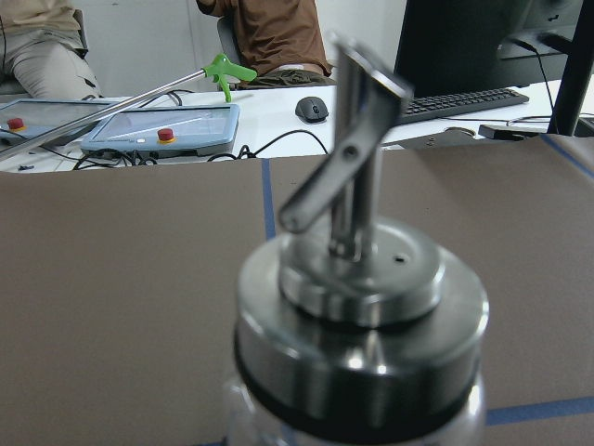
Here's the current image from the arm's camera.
| the point at [13, 72] z-depth | 1392 millimetres |
| the point at [62, 394] or the point at [335, 206] in front | The point at [335, 206] |
| the point at [61, 271] observed depth | 388 millimetres |
| estimated depth of the point at [492, 260] | 395 millimetres |
| farther from viewpoint the point at [57, 321] vs the point at [370, 135] | The point at [57, 321] |
| d(the point at [492, 260], the point at [370, 135]) | 298 millimetres |
